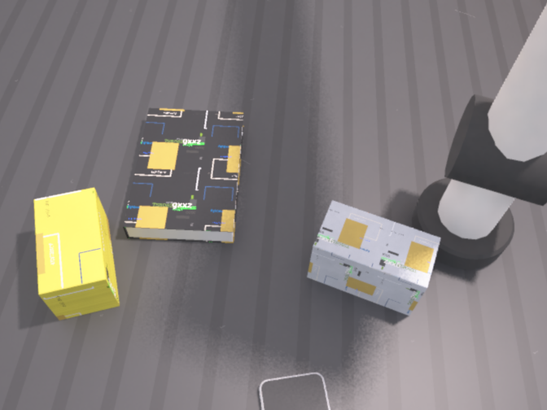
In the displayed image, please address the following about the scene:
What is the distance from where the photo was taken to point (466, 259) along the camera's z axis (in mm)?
648

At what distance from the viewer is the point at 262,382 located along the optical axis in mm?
581

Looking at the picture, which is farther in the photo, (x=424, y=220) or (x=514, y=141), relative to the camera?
(x=424, y=220)

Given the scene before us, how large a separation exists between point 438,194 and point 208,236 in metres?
0.295

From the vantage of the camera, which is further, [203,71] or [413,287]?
[203,71]

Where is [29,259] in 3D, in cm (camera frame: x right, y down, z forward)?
(-29.6, 6.7, 66.0)

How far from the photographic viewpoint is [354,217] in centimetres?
61.4

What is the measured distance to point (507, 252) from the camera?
687mm

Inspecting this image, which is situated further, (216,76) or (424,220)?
(216,76)

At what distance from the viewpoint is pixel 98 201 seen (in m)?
0.646

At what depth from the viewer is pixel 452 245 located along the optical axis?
0.650 m

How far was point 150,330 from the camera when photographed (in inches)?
24.27

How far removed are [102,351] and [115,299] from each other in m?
0.058

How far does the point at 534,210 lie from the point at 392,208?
19.1 centimetres

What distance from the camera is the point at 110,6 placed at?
36.43 inches

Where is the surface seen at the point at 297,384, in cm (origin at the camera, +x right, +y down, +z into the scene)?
(2.6, 19.2, 58.1)

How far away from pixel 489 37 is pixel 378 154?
33.5 cm
